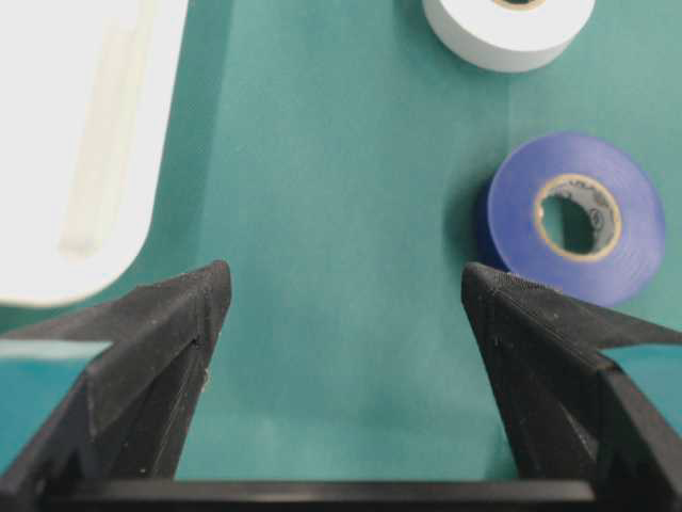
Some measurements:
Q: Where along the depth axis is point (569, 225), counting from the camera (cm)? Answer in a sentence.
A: The depth is 28.8 cm.
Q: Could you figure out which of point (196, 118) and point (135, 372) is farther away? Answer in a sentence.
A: That's point (196, 118).
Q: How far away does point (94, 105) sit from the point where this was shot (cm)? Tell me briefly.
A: Estimated at 27.7 cm.
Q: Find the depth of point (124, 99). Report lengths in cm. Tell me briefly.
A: Roughly 27.9 cm.
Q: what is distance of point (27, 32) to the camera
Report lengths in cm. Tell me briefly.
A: Maybe 28.2 cm.
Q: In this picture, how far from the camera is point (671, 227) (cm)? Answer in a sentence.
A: It's 29.3 cm away.
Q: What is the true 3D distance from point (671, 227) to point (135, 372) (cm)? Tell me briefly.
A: approx 26.0 cm
